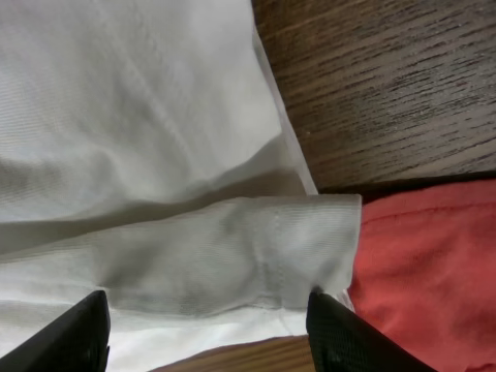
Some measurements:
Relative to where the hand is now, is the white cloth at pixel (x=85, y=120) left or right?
Left
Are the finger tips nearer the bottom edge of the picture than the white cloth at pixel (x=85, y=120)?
Yes
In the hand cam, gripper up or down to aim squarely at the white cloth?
Up
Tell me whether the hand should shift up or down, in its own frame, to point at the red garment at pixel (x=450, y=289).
Down
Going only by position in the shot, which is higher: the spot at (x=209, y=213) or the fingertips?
The spot at (x=209, y=213)
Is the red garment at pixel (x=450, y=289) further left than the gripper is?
No
